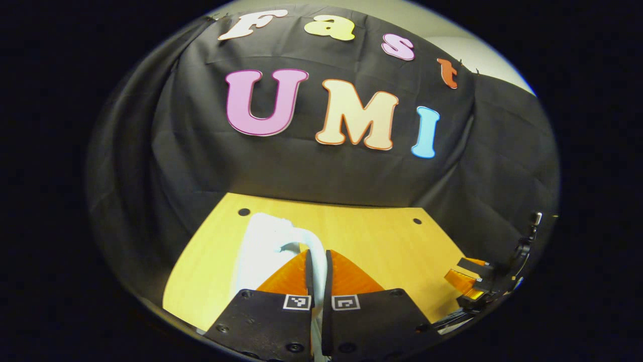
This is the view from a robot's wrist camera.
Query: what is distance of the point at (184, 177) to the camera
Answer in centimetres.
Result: 57.5cm
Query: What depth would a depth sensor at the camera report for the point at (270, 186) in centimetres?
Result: 69.2cm
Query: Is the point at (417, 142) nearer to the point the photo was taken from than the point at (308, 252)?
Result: No
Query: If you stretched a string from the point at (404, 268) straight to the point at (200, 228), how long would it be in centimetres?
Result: 74.7cm
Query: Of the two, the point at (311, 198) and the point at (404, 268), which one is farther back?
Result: The point at (311, 198)
